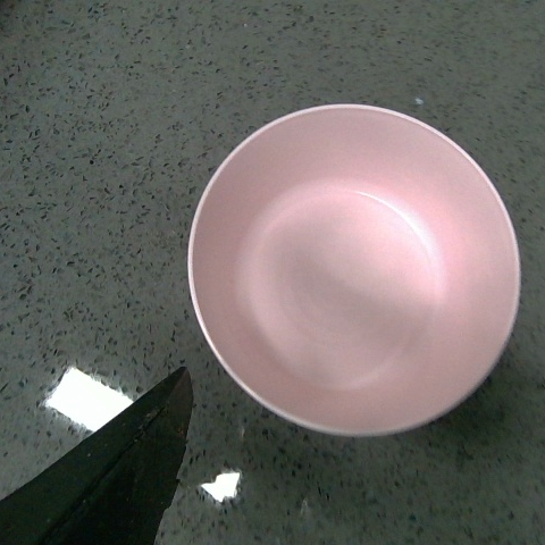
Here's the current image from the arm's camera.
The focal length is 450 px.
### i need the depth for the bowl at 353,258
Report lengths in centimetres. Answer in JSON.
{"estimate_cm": 20.6}

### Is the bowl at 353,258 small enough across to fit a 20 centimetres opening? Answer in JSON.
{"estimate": true}

